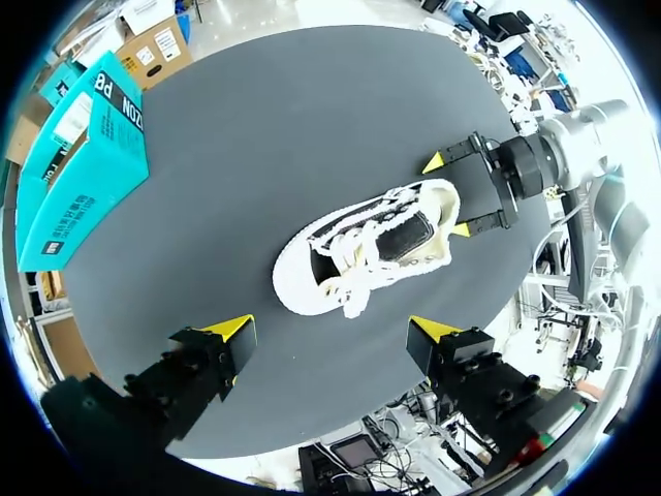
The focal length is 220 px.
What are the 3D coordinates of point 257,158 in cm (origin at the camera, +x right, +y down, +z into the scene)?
(-9.8, -11.1, 26.0)

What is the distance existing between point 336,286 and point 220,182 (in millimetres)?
197

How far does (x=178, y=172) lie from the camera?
0.238m

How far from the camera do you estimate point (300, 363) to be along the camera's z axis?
10.27 inches

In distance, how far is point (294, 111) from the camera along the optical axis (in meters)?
0.271

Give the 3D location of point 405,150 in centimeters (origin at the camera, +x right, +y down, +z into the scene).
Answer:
(11.1, -14.2, 29.9)

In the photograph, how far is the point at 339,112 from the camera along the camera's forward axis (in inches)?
11.12

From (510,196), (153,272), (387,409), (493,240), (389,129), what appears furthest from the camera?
(387,409)

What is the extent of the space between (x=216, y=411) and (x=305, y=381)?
166 millimetres

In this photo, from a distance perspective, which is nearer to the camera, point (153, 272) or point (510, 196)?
point (510, 196)

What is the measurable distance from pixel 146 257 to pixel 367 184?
0.332 meters

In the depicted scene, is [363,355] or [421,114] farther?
[421,114]

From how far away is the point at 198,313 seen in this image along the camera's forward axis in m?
0.239

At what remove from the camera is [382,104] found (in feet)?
0.974

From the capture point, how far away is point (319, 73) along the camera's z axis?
28.0cm

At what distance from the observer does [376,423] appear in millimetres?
876

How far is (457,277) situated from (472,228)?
0.097 m

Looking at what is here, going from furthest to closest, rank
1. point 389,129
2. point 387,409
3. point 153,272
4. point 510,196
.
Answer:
1. point 387,409
2. point 389,129
3. point 153,272
4. point 510,196

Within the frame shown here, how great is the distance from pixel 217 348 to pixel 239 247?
0.651 feet

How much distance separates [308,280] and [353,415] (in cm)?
25.5

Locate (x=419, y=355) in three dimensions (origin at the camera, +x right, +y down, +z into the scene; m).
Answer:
(0.042, 0.055, 0.090)

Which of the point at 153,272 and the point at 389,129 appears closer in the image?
the point at 153,272

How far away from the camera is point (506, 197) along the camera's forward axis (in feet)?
0.672
